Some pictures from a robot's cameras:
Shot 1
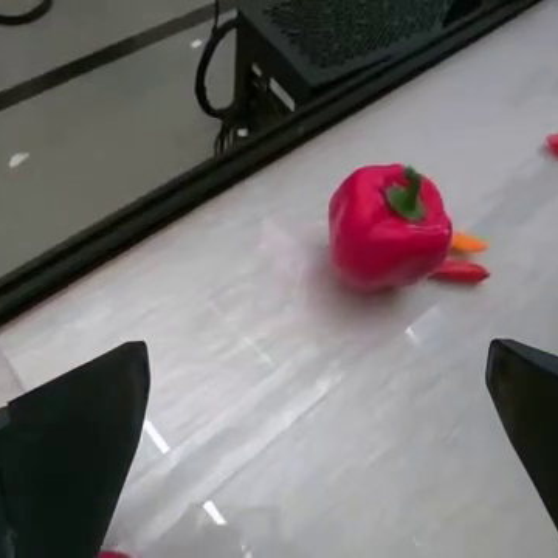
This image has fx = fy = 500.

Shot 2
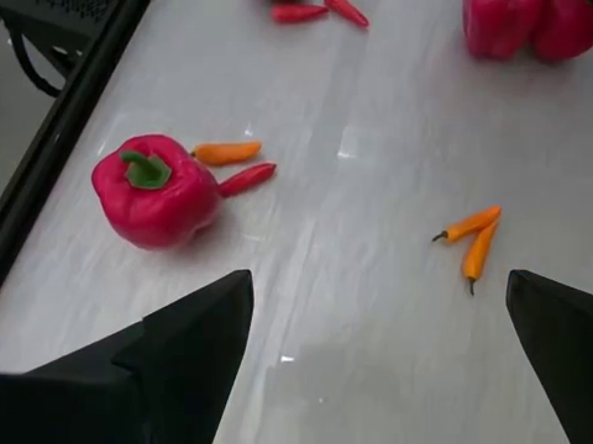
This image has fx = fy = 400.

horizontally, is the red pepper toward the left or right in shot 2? Left.
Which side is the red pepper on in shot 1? Right.
